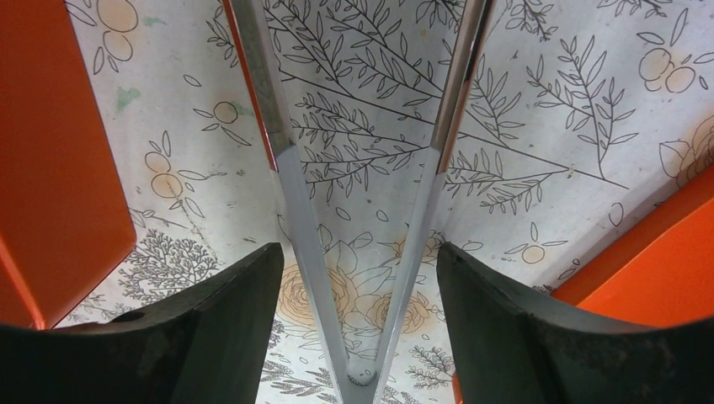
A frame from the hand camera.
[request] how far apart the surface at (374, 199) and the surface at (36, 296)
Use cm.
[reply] I'd say 11.3 centimetres.
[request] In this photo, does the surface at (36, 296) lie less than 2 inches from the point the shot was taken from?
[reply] nope
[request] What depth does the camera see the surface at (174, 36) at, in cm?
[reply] The depth is 11.7 centimetres.
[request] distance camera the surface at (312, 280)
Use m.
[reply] I'd estimate 0.161 metres.
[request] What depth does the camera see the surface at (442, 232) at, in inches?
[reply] About 5.8 inches.
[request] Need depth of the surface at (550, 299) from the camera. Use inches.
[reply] I'd say 3.5 inches.
